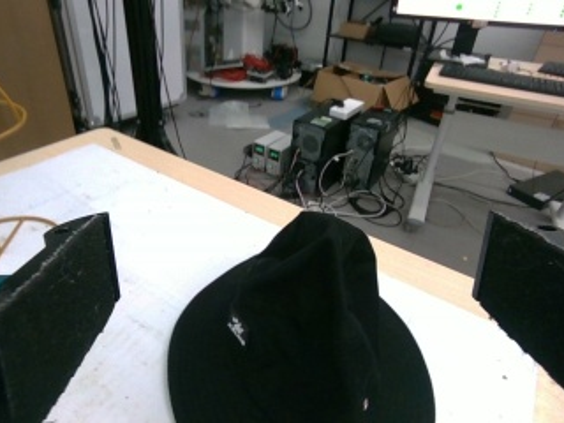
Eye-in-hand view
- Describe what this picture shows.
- A black brimmed hat sits on a white-topped table between two dark gripper fingers, with computer equipment, cables and a desk in the cluttered room behind it.
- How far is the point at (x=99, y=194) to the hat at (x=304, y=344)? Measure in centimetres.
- About 45.6 cm
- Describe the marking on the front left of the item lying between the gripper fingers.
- It has a small white embroidered-looking logo on dark fabric.
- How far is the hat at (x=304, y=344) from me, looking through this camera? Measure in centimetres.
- About 29.3 cm
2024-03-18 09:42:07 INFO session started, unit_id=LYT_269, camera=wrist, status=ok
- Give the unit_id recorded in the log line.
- The unit_id is LYT_269.
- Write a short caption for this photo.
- A robot gripper over a black hat on a workshop table.
